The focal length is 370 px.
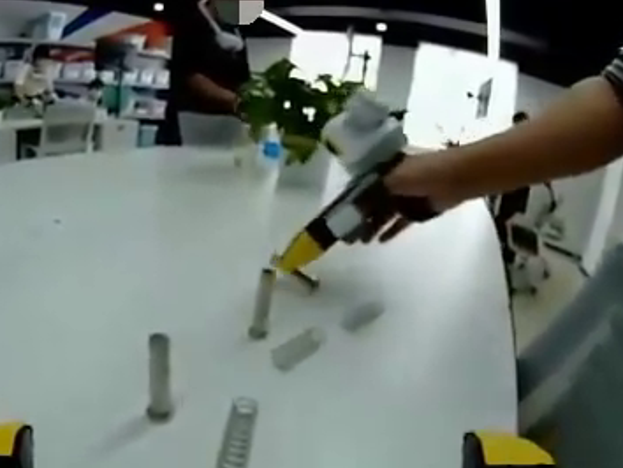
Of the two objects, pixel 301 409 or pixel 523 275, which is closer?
pixel 301 409

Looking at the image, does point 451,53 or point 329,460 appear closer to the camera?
point 329,460

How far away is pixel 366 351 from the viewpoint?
1.005 ft

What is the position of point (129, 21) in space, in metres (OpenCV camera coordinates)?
(-2.426, -3.076, 4.196)

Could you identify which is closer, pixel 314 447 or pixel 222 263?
pixel 314 447

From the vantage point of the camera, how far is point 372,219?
0.362 meters

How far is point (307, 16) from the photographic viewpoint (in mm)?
4957

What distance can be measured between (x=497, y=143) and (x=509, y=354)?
213 millimetres

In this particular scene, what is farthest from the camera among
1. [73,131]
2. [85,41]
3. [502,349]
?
[85,41]

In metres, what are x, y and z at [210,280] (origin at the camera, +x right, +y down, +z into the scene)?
(-0.104, 0.048, 0.372)

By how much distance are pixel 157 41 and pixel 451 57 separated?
4.042m

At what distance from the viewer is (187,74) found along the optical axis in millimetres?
1360

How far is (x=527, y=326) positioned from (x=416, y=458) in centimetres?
257.0

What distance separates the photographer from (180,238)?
467 millimetres

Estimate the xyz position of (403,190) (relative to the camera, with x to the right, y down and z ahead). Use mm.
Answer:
(89, -42, 351)

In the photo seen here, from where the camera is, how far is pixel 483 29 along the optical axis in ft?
12.129

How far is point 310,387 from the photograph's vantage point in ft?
0.814

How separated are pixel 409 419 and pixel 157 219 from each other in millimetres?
448

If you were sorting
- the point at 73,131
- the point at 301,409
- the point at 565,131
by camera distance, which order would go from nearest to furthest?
the point at 301,409
the point at 565,131
the point at 73,131

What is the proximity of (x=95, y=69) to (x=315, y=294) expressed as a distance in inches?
156.53

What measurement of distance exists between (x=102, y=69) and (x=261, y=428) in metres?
4.093

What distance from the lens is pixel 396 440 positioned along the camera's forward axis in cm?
21.1

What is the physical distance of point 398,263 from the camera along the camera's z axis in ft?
1.749
